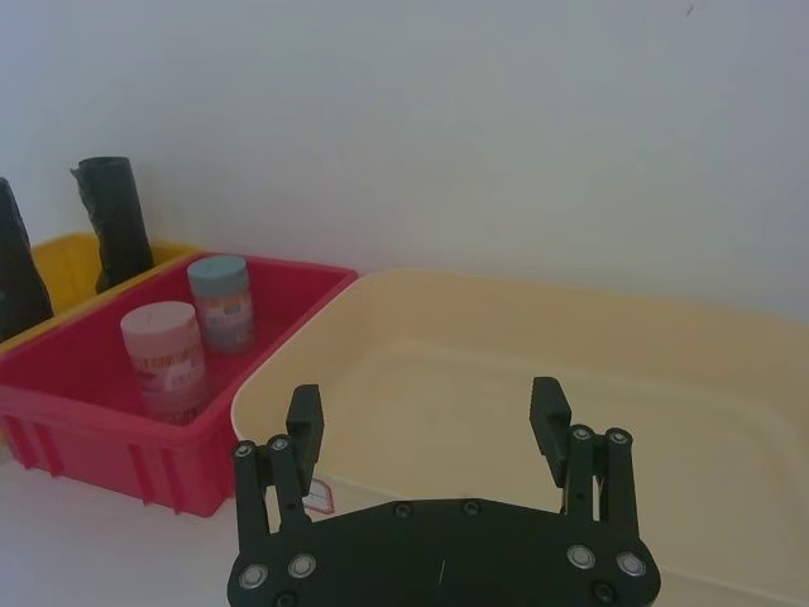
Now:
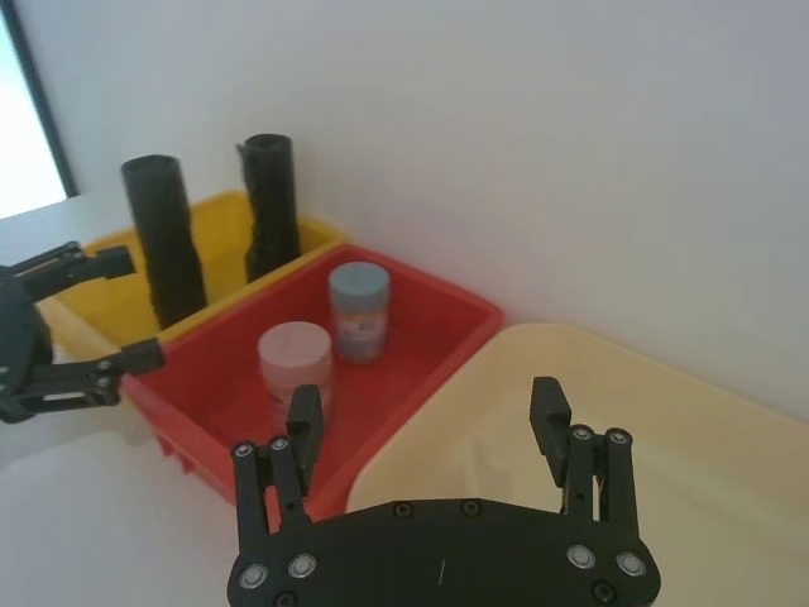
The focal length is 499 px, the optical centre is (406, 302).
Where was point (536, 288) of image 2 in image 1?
[380, 246]
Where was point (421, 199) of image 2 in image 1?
[263, 192]
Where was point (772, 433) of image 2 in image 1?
[581, 304]
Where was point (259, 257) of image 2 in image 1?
[109, 277]
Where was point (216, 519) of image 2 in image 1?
[99, 504]
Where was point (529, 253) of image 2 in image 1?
[366, 215]
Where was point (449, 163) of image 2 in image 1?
[281, 153]
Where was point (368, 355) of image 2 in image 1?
[239, 342]
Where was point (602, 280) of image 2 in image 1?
[429, 221]
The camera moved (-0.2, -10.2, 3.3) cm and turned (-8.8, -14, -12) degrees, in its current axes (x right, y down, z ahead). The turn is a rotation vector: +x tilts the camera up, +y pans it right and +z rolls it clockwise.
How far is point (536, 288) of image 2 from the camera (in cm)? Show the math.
Same point in image 1: (380, 246)
Lens distortion: small
With the camera's turn undone = (380, 246) rotated by (8.8, 14, 12) degrees = (525, 173)
Shift in y = 173 - 288 = -115 px
Pixels from centre = 173 - 302 = -129 px
Depth = (focal length · move down - pixels from centre · move ahead) / shift = (499 · (-10.2) - (-129) · 3.3) / (-115) = (-5089.8 - (-425.7)) / (-115) = -4664.1 / (-115) = 40.6 cm
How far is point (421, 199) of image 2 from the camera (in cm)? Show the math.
Same point in image 1: (263, 192)
Lens distortion: small
With the camera's turn undone = (263, 192) rotated by (8.8, 14, 12) degrees = (418, 98)
Shift in y = 98 - 199 = -101 px
Pixels from centre = 98 - 302 = -204 px
Depth = (focal length · move down - pixels from centre · move ahead) / shift = (499 · (-10.2) - (-204) · 3.3) / (-101) = (-5089.8 - (-673.2)) / (-101) = -4416.6 / (-101) = 43.7 cm
